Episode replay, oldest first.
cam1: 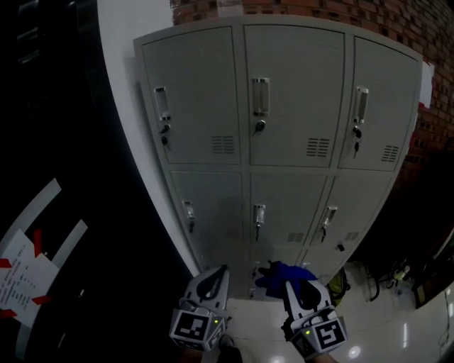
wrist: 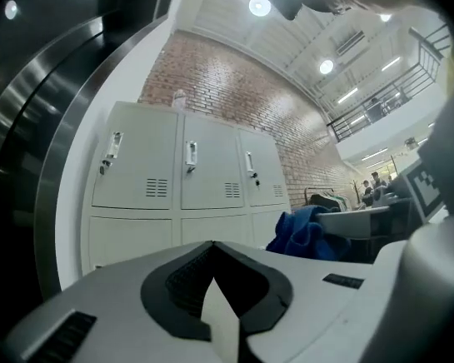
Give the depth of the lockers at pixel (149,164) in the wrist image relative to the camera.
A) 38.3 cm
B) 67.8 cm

A

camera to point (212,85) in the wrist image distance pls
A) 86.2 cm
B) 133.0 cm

B

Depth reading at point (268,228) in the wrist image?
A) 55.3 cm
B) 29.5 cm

A

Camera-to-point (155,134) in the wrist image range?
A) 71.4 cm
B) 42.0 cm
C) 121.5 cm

B

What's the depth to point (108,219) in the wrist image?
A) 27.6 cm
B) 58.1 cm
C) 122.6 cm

A

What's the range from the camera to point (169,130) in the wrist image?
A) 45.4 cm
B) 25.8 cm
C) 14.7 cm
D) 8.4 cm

A

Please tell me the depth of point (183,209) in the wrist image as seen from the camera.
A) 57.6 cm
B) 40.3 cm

B

